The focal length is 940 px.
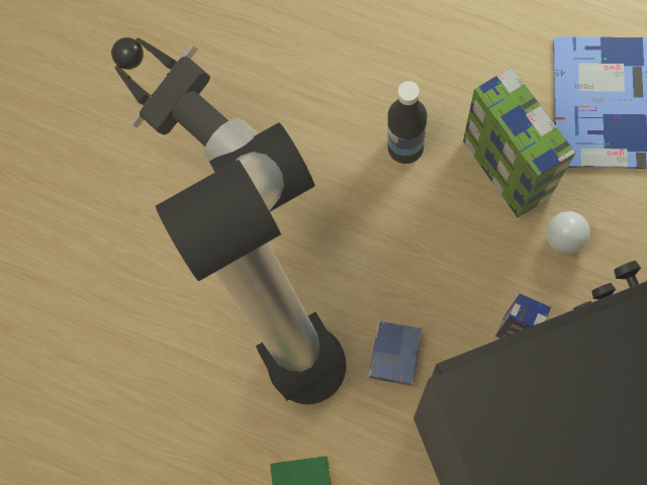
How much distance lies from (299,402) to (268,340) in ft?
0.848

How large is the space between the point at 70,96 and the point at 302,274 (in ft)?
1.699

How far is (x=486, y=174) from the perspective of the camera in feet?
5.064

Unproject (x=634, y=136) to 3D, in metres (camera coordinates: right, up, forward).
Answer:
(0.507, 0.172, 1.535)

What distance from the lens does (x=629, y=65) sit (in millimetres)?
1566

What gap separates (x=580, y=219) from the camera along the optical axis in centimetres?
145.6

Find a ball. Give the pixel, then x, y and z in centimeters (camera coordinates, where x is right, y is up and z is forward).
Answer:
[127, 53], at (-25.9, 25.1, 124.5)

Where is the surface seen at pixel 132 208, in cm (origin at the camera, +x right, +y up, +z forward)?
(-31.8, 5.7, 157.2)

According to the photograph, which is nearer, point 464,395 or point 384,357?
point 464,395

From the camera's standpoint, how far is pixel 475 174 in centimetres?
154.7

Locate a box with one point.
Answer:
[395,353]

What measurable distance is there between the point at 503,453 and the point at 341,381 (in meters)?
0.581

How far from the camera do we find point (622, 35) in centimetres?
159.1

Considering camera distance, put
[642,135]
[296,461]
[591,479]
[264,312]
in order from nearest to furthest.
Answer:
1. [591,479]
2. [264,312]
3. [296,461]
4. [642,135]

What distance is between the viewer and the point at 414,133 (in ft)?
4.698

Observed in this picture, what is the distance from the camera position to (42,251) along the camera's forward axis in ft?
5.131

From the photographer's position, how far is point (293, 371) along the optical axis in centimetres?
132.7

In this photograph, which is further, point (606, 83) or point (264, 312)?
point (606, 83)

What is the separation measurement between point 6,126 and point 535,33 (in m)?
0.921
